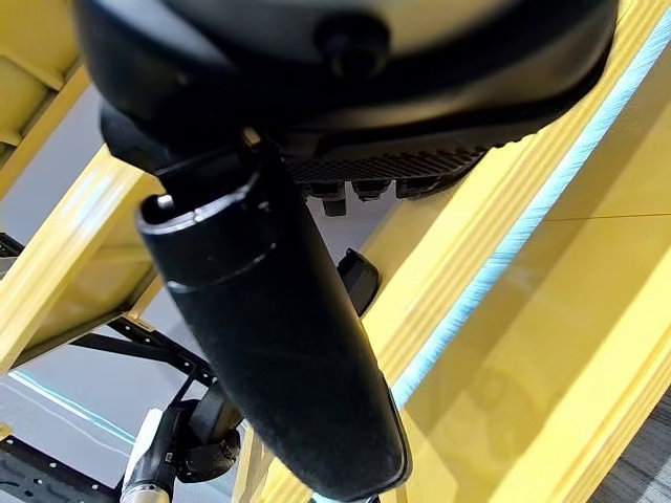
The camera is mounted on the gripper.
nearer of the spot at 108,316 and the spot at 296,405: spot at 296,405
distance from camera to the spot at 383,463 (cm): 7.7
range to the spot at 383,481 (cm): 8.1
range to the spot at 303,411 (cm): 6.8
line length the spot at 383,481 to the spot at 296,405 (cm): 3.5
